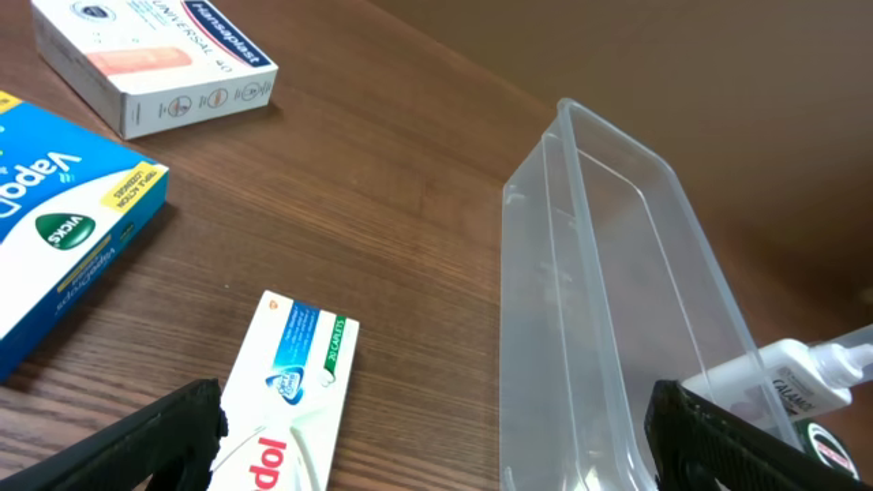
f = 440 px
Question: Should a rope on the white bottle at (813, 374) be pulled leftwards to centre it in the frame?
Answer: yes

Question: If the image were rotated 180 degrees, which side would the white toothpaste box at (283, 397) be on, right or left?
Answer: right

